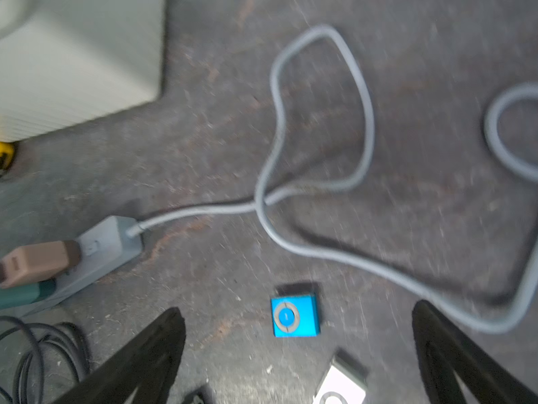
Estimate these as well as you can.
remaining fingertip advance to the grey power strip at (105,246): 0.13 m
side shift to align with the brown adapter at (38,262): left by 0.25 m
left or right from the fingertips to the grey power strip at (105,246): left
the brown adapter at (38,262) along-axis offset from the gripper tips: 0.10 m
